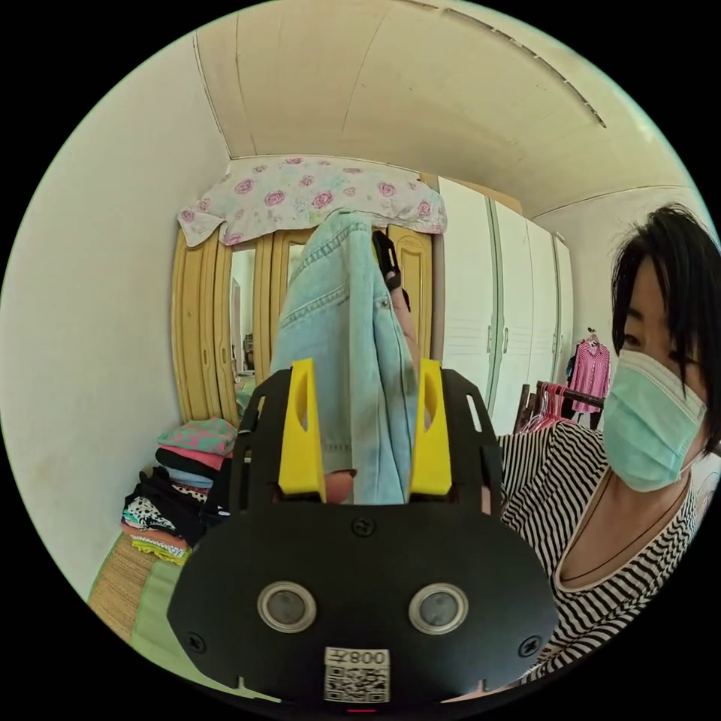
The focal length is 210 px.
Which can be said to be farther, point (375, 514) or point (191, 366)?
point (191, 366)

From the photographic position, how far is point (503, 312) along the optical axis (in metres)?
1.701

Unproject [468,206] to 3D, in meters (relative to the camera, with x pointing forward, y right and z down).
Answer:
(1.433, 0.941, -1.442)

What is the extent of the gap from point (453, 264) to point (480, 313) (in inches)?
18.79

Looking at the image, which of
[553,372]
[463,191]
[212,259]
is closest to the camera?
[212,259]

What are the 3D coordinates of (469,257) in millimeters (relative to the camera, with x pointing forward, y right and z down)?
(1516, 889, -922)

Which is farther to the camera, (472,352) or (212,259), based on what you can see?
(472,352)

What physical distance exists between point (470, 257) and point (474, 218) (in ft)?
1.360

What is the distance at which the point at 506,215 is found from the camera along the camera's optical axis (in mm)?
1557

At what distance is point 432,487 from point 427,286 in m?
1.694

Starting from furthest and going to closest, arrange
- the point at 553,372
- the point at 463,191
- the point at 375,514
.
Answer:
the point at 553,372 > the point at 463,191 > the point at 375,514

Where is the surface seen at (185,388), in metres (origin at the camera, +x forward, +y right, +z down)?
(1.186, -1.279, 0.159)

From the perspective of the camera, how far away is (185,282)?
1029mm

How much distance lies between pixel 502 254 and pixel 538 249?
808 mm

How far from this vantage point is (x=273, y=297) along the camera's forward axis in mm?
1274

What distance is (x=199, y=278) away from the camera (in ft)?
3.490

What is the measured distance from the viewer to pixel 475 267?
5.070ft

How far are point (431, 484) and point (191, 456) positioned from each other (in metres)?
1.344

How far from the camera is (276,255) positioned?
3.919 feet

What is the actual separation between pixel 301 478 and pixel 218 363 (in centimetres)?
152.3

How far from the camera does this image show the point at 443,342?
156.3cm

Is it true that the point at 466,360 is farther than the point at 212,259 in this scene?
Yes

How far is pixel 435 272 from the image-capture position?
154.0 centimetres
